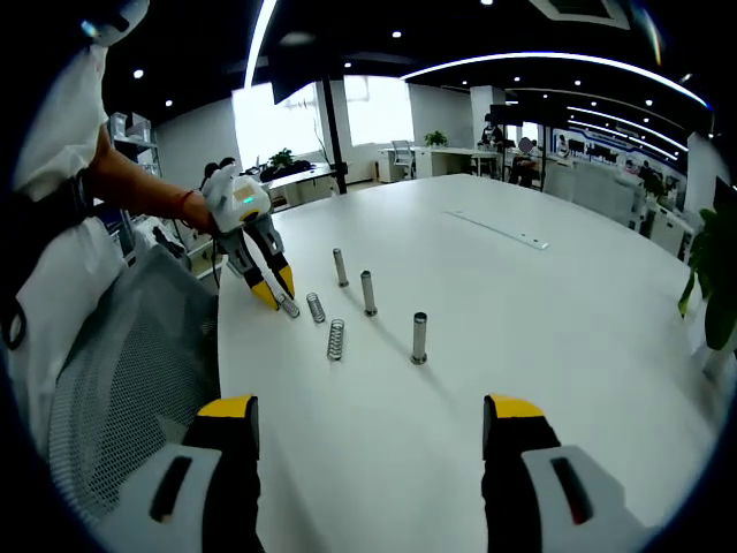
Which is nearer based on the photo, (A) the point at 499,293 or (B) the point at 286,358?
(B) the point at 286,358

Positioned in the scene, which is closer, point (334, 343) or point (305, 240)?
point (334, 343)

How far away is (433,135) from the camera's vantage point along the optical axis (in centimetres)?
371.8

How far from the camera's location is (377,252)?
0.45m

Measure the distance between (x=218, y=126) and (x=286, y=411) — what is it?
4.88 meters

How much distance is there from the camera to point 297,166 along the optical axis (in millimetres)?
2176

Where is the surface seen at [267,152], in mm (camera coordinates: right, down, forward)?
(-1920, -2452, 3679)

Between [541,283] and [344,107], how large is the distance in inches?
204.29

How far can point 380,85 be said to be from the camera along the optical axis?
3.94 m

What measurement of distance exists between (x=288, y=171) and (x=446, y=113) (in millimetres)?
4925

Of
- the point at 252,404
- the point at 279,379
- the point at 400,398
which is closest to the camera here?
the point at 252,404

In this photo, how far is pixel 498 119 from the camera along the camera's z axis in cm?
266.5

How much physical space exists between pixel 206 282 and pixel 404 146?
14.500 ft

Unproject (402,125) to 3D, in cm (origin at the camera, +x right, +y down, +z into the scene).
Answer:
(67.6, -363.2, 458.1)

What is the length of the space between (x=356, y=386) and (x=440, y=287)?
0.613 ft

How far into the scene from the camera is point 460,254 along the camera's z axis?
1.346 feet

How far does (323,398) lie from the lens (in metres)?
0.21

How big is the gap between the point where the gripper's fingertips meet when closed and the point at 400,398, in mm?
89

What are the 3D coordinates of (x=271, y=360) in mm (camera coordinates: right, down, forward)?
(-116, 85, 253)

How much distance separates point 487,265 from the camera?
0.37 metres

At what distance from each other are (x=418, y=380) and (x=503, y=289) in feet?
0.64

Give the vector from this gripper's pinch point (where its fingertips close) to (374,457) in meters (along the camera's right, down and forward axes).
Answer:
(-0.002, 0.073, 0.031)

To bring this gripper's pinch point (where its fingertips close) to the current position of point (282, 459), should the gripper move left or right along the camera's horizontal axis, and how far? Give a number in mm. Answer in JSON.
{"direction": "left", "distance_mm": 79}

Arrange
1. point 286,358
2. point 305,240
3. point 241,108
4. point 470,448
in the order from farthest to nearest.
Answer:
point 241,108 → point 305,240 → point 286,358 → point 470,448

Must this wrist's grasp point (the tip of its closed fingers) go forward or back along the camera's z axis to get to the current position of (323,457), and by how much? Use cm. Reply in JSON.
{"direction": "forward", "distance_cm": 3.3}

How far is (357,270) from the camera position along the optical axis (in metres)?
0.40
